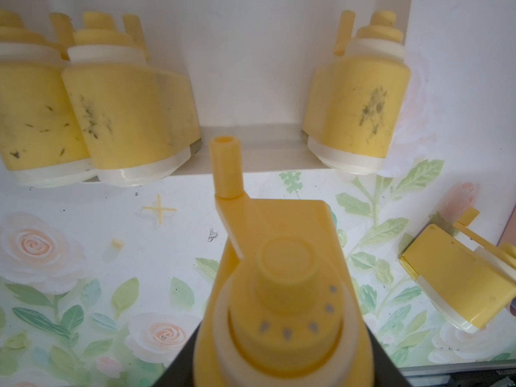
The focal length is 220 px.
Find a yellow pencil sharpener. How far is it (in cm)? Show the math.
Pixel: (467, 280)
Opposite edges: (431, 301), (490, 243)
Size in pixels = sqrt((490 - 431)**2 + (301 - 243)**2) = 83 px
Physical size ~ 7.7 cm
Distance = focal length * physical size / size in pixels = 220 * 7.7 / 83 = 20.4 cm
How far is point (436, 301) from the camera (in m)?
0.218
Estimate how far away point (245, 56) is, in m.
0.186
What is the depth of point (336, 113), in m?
0.134
